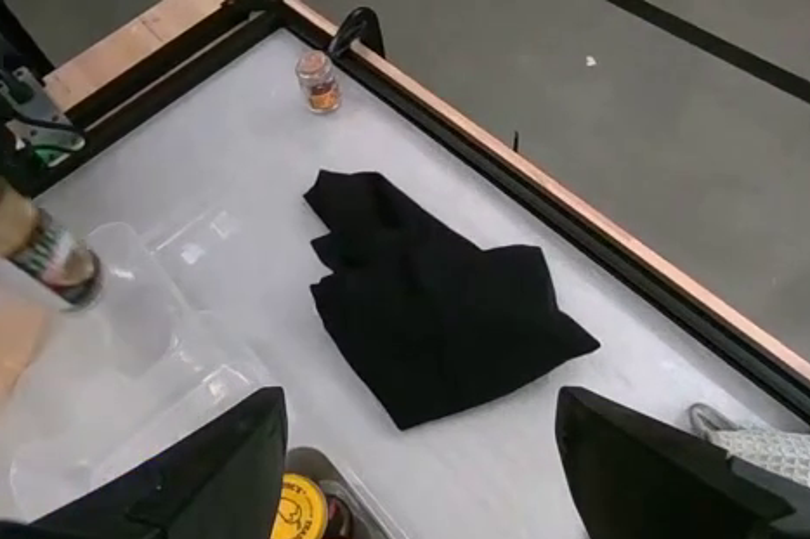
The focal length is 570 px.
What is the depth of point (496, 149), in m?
0.560
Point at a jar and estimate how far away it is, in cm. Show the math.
Location: (316, 66)
Edges: (309, 53), (328, 112)
Apparent span = √((328 − 309)² + (112 − 53)²) = 62 px
Physical span ≈ 6.3 cm
Distance = focal length × physical span / apparent span = 570 × 6.3 / 62 = 57.9 cm
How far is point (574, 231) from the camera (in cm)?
50.8
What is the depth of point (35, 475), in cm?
49.5
